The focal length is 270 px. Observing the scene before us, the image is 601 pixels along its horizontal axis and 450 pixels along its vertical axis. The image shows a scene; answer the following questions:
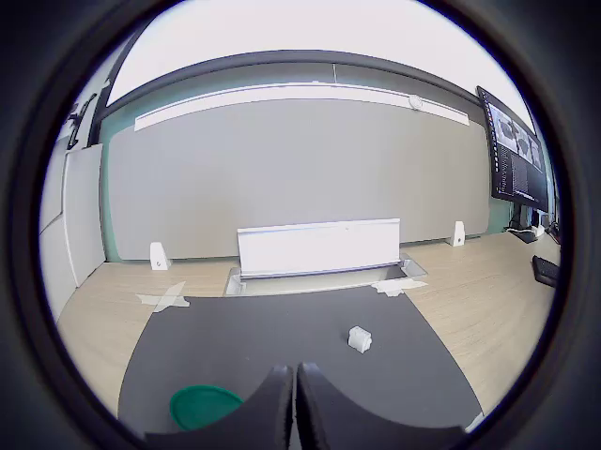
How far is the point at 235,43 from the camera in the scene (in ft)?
1.174

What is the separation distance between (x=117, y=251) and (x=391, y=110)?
0.703 metres

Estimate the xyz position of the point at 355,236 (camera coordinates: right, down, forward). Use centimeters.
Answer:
(9.8, 0.8, 49.9)

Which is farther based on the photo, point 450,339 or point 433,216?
point 433,216

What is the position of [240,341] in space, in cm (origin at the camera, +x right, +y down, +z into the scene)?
(-7.5, 13.3, 28.9)

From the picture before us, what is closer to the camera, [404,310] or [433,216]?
[404,310]

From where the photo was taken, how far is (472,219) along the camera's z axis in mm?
535

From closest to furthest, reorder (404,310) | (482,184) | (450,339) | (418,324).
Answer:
(450,339) → (418,324) → (404,310) → (482,184)

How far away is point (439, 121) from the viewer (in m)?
0.448

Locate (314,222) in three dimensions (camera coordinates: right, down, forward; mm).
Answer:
(20, -18, 502)

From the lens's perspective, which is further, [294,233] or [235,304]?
[294,233]

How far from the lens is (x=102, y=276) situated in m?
0.429

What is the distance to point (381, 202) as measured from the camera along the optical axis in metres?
0.500

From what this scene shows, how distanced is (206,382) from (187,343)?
7.8cm

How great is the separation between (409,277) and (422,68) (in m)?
0.465

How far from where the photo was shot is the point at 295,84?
1.353 ft

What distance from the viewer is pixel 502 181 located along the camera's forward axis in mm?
476

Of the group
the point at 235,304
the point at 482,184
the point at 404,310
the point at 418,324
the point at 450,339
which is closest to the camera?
the point at 450,339

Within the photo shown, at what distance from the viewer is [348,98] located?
16.82 inches

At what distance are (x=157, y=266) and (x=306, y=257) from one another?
0.323 m

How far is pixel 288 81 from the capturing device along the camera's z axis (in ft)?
1.430

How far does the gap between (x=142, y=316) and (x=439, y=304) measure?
18.10 inches

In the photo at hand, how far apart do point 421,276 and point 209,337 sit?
0.356m
